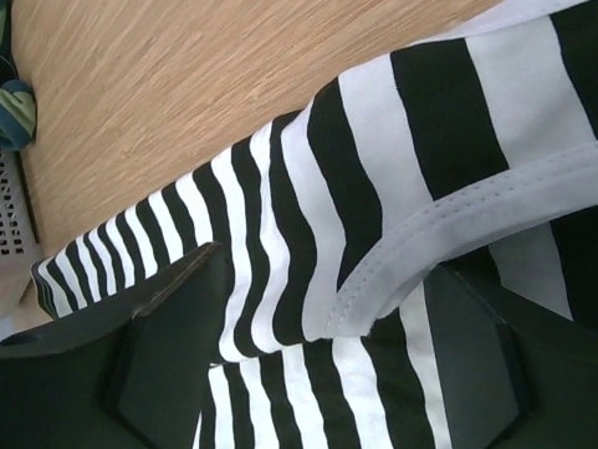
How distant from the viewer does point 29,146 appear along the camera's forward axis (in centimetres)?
53.2

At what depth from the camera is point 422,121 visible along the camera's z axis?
130 mm

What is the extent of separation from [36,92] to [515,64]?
0.498 meters

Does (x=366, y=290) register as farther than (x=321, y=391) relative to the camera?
No

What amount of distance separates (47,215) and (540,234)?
49.9 centimetres

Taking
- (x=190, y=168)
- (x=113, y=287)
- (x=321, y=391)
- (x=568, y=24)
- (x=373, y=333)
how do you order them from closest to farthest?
(x=568, y=24), (x=373, y=333), (x=321, y=391), (x=190, y=168), (x=113, y=287)

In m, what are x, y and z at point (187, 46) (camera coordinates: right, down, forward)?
(-0.060, -0.095, 0.259)

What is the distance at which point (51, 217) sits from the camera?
19.52 inches

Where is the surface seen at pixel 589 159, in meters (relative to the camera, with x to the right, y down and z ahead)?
(0.064, -0.014, 0.102)

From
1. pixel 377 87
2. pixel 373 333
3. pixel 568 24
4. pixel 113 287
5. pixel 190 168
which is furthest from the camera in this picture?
pixel 113 287

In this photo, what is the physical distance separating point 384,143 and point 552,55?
49 millimetres

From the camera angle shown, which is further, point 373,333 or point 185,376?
point 373,333

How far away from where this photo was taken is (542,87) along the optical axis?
109 mm

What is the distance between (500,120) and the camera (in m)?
0.116

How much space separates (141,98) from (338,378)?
21.5 cm

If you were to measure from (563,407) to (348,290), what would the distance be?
8.6cm

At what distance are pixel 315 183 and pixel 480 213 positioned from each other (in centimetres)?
6.2

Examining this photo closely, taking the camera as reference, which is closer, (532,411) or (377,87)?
(532,411)

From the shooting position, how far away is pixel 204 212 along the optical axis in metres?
0.248

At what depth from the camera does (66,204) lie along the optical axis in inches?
17.93

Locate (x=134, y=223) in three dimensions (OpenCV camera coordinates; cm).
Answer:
(-10.4, -0.1, 31.6)

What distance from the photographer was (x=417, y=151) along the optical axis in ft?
0.433

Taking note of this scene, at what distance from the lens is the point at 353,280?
0.143 m
